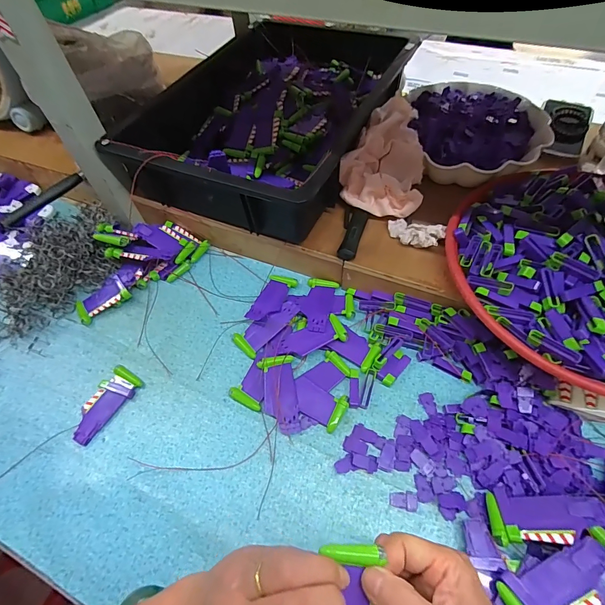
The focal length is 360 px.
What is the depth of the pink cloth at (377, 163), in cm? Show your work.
Edges: (398, 92), (397, 218)
Actual size: about 17.4 cm
Size in the image = sqrt((398 - 397)^2 + (218 - 92)^2) = 126 px
Depth = focal length * actual size / size in the image = 360 * 17.4 / 126 = 49.7 cm
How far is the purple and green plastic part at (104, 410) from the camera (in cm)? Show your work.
Edges: (135, 374), (73, 439)
Actual size: about 10.8 cm
Size in the image = sqrt((135 - 73)^2 + (439 - 374)^2) = 90 px
Depth = focal length * actual size / size in the image = 360 * 10.8 / 90 = 43.2 cm
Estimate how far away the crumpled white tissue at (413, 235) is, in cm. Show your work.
Edges: (387, 229), (444, 237)
Actual size: about 7.5 cm
Size in the image = sqrt((444 - 387)^2 + (237 - 229)^2) = 58 px
Depth = focal length * actual size / size in the image = 360 * 7.5 / 58 = 46.6 cm
